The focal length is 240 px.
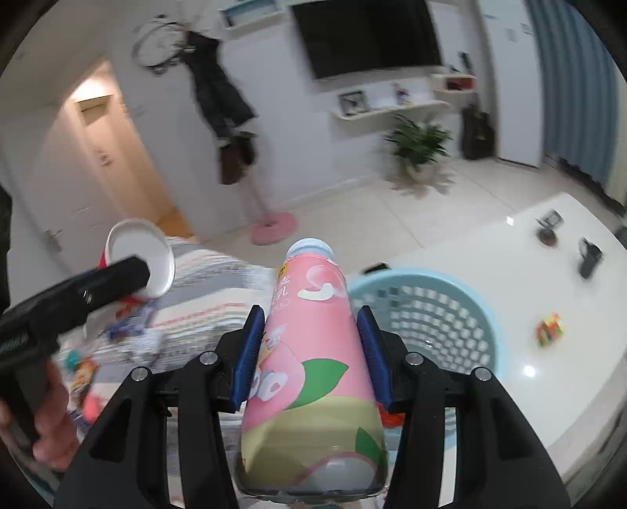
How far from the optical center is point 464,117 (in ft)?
5.149

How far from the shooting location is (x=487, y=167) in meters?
1.608

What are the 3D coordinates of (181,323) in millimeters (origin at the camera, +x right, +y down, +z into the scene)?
(-183, 97, 291)

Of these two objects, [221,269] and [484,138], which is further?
[484,138]

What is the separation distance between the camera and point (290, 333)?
9.1 centimetres

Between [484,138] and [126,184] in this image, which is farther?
[126,184]

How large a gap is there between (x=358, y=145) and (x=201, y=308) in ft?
5.669

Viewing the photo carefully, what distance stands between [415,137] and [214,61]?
1342 millimetres

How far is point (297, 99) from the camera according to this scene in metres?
1.407

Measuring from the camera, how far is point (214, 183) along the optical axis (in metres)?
1.680

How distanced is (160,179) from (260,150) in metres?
0.835

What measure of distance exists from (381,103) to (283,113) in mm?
729

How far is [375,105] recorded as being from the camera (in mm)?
1496

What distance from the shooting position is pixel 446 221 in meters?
1.307

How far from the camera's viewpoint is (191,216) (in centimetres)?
180.8

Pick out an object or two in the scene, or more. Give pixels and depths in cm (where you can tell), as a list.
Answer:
- black mug [590, 256]
- pink peach-print drink bottle [309, 352]: 8.1 cm
- light blue perforated basket [431, 313]: 35.3 cm
- white table [510, 282]: 49.7 cm
- colourful cube [550, 330]

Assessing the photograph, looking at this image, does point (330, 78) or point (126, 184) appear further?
point (126, 184)

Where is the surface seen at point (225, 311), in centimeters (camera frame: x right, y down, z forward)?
(-11.0, 7.2, 28.5)
